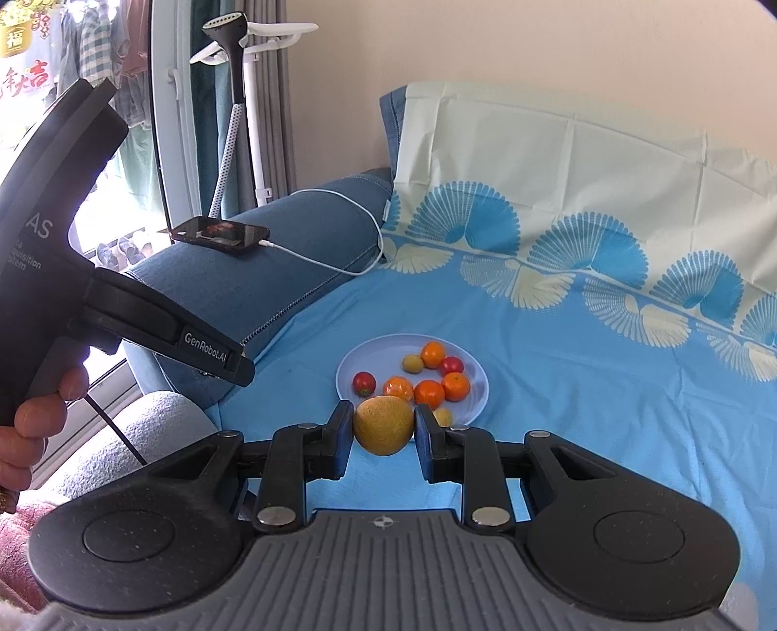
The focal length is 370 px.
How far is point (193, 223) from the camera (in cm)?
52.1
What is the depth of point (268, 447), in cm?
9.2
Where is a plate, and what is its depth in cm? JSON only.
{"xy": [379, 356], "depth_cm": 51.9}
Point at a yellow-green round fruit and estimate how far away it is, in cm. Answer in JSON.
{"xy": [381, 419], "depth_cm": 12.4}
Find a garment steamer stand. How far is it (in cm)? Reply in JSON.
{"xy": [281, 36], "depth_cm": 66.0}
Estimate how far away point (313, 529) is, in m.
0.05
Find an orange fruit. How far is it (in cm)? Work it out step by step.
Position in the image: (457, 386)
Opposite edges: (453, 372), (460, 400)
Size in the image = √((460 - 453)² + (400 - 372)²) = 29 px
True size ≈ 3.7 cm
Depth = focal length · true size / size in the image = 370 · 3.7 / 29 = 47.2 cm
